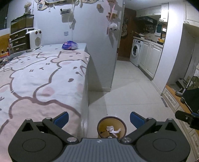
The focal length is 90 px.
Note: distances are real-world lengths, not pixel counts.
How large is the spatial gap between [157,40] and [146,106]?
6.832 feet

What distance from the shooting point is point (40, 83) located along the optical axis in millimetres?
272

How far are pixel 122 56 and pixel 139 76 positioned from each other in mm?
1453

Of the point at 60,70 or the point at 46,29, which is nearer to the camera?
the point at 60,70

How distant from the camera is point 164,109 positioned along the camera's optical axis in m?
1.261

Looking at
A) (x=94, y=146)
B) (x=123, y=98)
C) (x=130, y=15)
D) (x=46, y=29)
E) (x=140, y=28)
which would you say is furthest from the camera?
(x=140, y=28)

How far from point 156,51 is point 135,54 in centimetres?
101.3

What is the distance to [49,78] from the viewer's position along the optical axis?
304mm

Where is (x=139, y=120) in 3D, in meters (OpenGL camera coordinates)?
(0.053, -0.039, -0.110)

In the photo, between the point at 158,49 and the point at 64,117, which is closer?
the point at 64,117

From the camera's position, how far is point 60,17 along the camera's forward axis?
2.588 feet

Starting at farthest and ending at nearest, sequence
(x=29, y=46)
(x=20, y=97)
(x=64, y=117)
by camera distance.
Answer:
(x=29, y=46) > (x=20, y=97) > (x=64, y=117)

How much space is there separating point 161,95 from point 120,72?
1.091m

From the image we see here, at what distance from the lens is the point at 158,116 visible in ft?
3.724

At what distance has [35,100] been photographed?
210mm

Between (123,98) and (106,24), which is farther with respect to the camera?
(123,98)

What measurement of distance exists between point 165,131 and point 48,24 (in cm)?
134.6

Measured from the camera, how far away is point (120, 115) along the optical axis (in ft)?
3.725

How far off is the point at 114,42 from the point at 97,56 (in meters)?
0.293

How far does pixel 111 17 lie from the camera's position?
83.0 cm

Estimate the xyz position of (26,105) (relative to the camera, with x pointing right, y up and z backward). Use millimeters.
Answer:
(-193, -39, -189)

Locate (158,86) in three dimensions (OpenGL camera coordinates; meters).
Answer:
(1.230, 0.085, -1.639)

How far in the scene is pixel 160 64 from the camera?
1540mm
